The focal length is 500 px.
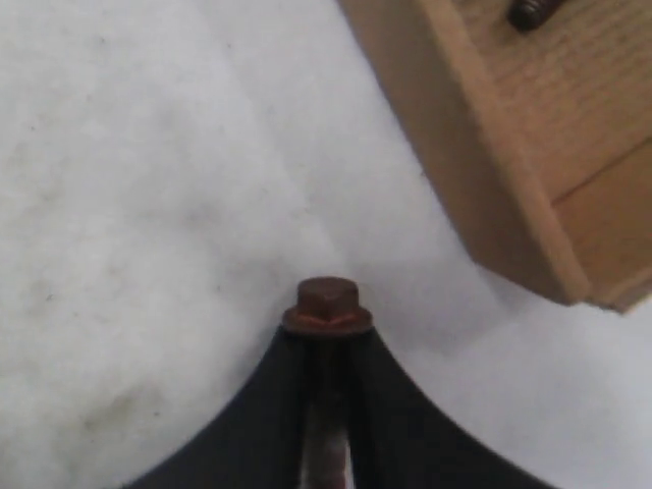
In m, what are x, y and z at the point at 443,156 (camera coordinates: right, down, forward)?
(0.025, -0.014, 0.108)

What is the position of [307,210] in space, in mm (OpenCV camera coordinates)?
(-5, -3, 122)

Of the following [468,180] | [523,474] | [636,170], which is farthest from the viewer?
[636,170]

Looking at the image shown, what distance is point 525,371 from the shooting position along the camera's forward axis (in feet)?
0.466

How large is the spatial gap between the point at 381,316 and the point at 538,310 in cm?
4.7

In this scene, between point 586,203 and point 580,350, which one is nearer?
point 586,203

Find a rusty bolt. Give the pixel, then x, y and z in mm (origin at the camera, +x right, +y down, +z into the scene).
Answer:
(326, 304), at (0, 18, 107)

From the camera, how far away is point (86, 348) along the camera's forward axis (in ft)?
0.369

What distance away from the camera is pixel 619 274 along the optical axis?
0.100 meters

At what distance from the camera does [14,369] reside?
0.359ft

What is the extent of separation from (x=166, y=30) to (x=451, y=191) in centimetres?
7.3

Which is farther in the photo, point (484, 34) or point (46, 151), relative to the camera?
point (484, 34)

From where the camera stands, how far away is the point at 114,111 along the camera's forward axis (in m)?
0.109

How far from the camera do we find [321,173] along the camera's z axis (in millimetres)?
122

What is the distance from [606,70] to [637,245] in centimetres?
5.7

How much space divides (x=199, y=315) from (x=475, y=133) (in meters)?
0.074

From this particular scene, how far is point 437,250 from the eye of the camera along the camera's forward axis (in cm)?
13.1

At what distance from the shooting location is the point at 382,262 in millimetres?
128
